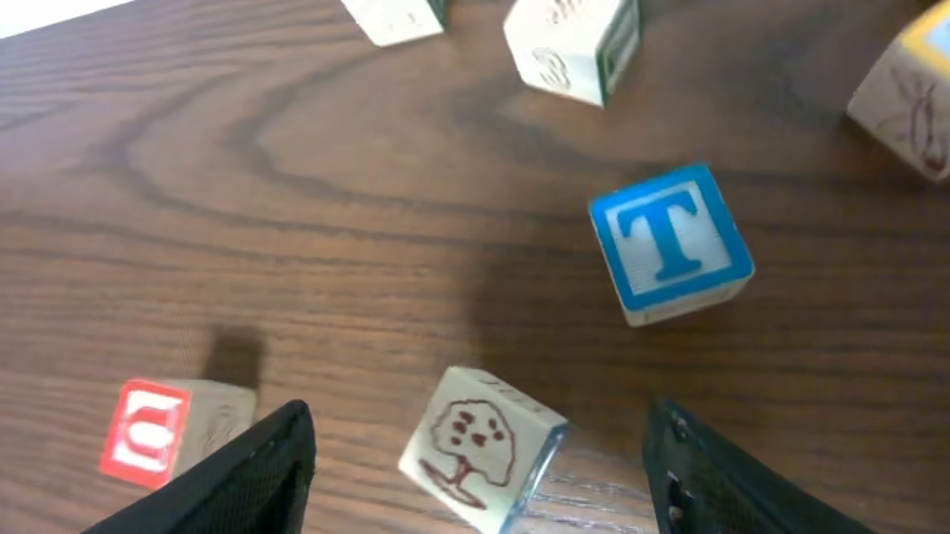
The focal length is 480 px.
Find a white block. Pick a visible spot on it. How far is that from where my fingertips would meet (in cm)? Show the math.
Where the fingertips would meet: pixel (469, 441), depth ~ 9.5 cm
White block: pixel (677, 258), depth ~ 11.2 cm
Ahead = object depth - fingertip depth = 11.2 - 9.5 = 1.7 cm
Right of the fingertips ~ 4.9 cm
Down from the fingertips ~ -3.6 cm
Distance = sqrt(ahead**2 + right**2 + down**2) = sqrt(1.7**2 + 4.9**2 + (-3.6)**2) = 6.3 cm
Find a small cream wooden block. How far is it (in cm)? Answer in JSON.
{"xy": [486, 438], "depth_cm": 11.7}
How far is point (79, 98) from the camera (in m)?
0.266
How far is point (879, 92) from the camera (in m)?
0.123
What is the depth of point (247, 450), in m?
0.071
